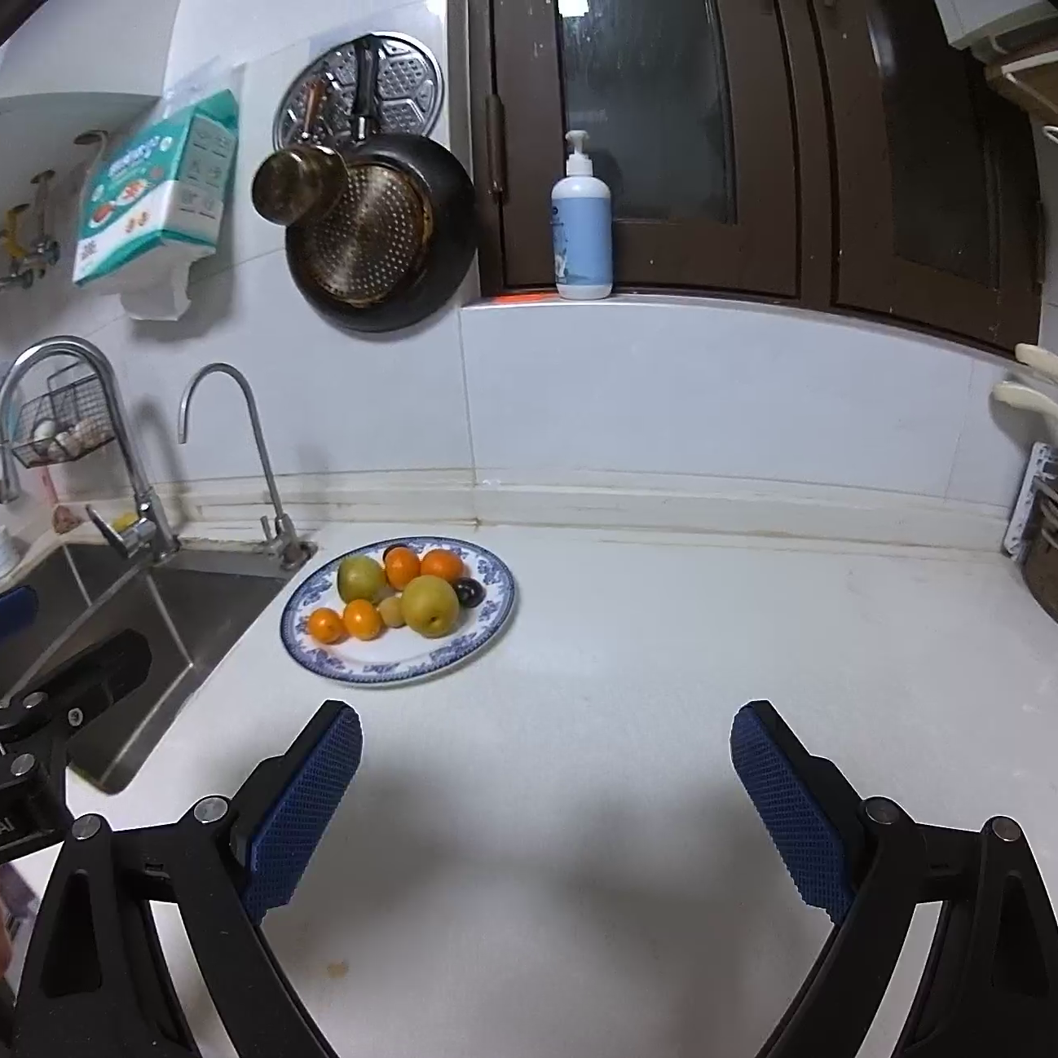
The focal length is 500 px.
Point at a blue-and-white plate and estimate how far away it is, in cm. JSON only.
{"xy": [400, 656], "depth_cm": 38.6}
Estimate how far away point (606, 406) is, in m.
0.504
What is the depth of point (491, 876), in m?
0.234
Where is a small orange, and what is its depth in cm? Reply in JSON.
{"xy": [364, 623], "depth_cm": 39.9}
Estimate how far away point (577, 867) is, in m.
0.238
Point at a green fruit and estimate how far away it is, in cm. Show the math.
Pixel: (432, 605)
Edge pixels: (431, 575), (431, 637)
Apparent size = 637 − 575 = 62 px
Real size ≈ 5.0 cm
Distance = focal length × real size ÷ apparent size = 500 × 5.0 ÷ 62 = 40.3 cm
